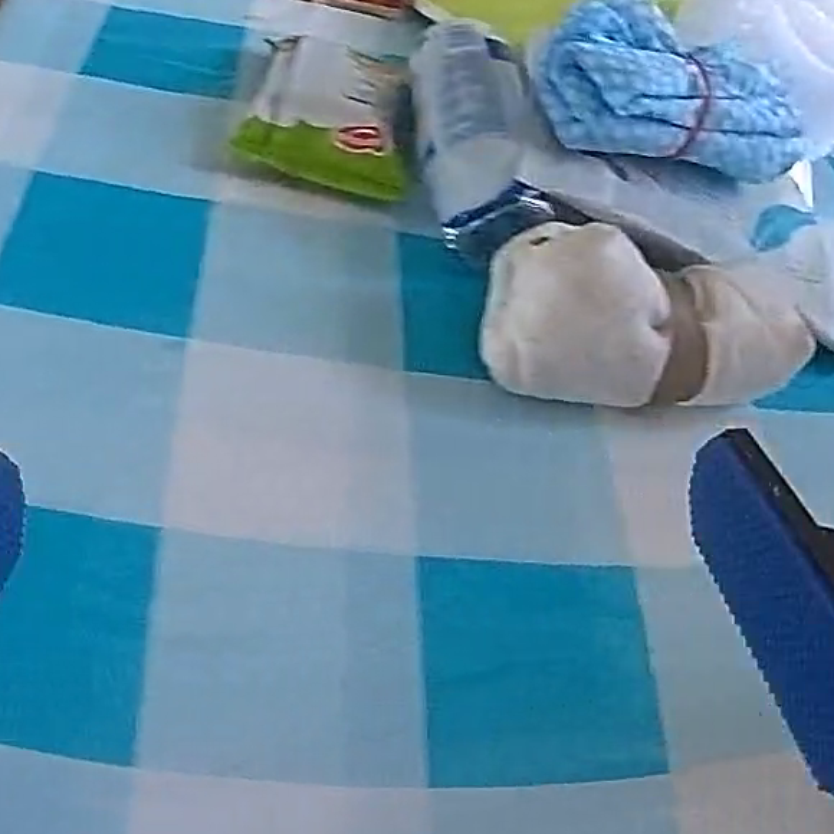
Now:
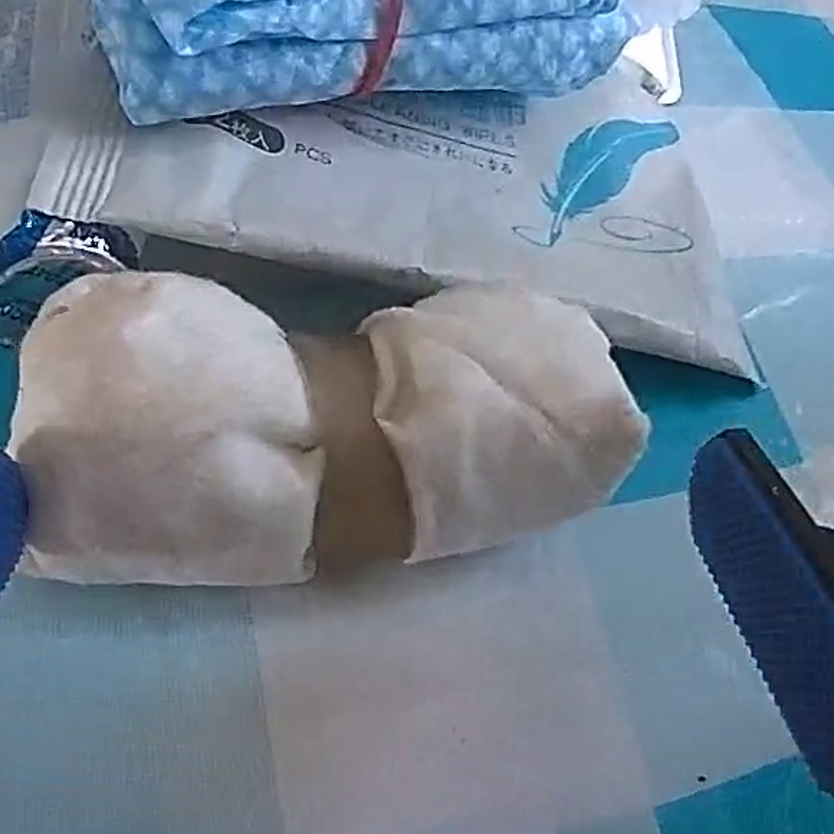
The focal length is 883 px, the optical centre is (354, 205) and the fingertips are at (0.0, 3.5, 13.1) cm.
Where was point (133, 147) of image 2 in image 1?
[560, 161]
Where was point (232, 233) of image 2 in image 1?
[616, 216]
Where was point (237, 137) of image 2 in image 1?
[609, 167]
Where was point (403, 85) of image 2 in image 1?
[693, 157]
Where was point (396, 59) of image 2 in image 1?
[698, 141]
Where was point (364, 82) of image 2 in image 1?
[680, 151]
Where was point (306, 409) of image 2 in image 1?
[667, 307]
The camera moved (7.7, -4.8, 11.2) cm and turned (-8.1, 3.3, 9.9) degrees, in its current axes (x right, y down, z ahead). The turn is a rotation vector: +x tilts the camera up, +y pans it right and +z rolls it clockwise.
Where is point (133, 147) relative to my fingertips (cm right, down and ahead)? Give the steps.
Match in image 1: (560, 161)
Lens distortion: small
Corrected for the turn = (560, 161) rotated by (8.1, -3.3, -9.9) degrees = (489, 5)
Shift in x = 489 - 133 = 356 px
Pixels from centre = 489 - 354 = 135 px
Depth = (focal length * move right - pixels from centre * move ahead) / shift = (883 * 7.7 - 135 * 11.2) / 356 = (6799.1 - 1512) / 356 = 5287.1 / 356 = 14.9 cm
Right of the camera = (x - centre x) * depth / focal length = (133 - 354) * 14.9 / 883 = -3.7 cm
Down from the camera = (y - centre y) * depth / focal length = (147 - 205) * 14.9 / 883 = -1.0 cm
Offset = (right, down, depth) - fingertips = (-3.7, -1.0, 14.9) - (0.0, 3.5, 13.1) = (-3.7, -4.5, 1.8) cm
Between the fingers? no
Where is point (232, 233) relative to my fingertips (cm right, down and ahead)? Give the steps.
Match in image 1: (616, 216)
Lens distortion: small
Corrected for the turn = (616, 216) rotated by (8.1, -3.3, -9.9) degrees = (552, 51)
Shift in x = 552 - 232 = 320 px
Pixels from centre = 552 - 354 = 198 px
Depth = (focal length * move right - pixels from centre * move ahead) / shift = (883 * 7.7 - 198 * 11.2) / 320 = (6799.1 - 2217.6) / 320 = 4581.5 / 320 = 14.3 cm
Right of the camera = (x - centre x) * depth / focal length = (232 - 354) * 14.3 / 883 = -2.0 cm
Down from the camera = (y - centre y) * depth / focal length = (233 - 205) * 14.3 / 883 = 0.5 cm
Offset = (right, down, depth) - fingertips = (-2.0, 0.5, 14.3) - (0.0, 3.5, 13.1) = (-2.0, -3.0, 1.2) cm
Between the fingers? no
